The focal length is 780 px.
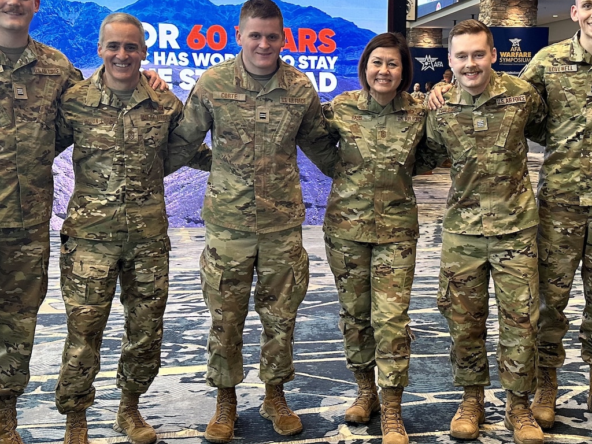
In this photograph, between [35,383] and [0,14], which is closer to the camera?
[0,14]

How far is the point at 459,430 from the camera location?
2913 mm

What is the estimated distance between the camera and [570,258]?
2885 millimetres

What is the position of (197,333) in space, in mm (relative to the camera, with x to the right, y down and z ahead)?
(-526, 602, 4338)

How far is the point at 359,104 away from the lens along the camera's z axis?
2972 millimetres

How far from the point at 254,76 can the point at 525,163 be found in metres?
1.07

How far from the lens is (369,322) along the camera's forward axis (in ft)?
9.77

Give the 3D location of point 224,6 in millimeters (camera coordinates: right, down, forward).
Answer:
(-613, -1872, 6784)

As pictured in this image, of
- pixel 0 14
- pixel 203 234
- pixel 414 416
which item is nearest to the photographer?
pixel 0 14

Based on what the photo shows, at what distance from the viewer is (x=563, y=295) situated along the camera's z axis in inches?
115

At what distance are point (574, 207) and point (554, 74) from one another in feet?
1.71

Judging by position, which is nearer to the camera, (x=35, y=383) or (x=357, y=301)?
(x=357, y=301)

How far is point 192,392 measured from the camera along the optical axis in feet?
11.5

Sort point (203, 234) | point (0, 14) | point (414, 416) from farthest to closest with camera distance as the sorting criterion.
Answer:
point (203, 234) → point (414, 416) → point (0, 14)

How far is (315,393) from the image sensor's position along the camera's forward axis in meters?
3.46

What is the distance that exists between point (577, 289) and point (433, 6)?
15.3 meters

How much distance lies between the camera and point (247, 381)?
144 inches

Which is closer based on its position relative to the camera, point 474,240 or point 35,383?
point 474,240

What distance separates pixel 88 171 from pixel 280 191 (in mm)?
678

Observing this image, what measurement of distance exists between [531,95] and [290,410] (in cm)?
155

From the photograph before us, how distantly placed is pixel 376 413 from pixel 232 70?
1.49m

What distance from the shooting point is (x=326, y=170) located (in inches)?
121

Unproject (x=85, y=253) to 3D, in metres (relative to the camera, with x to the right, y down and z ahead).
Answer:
(-0.73, 0.11, 2.84)
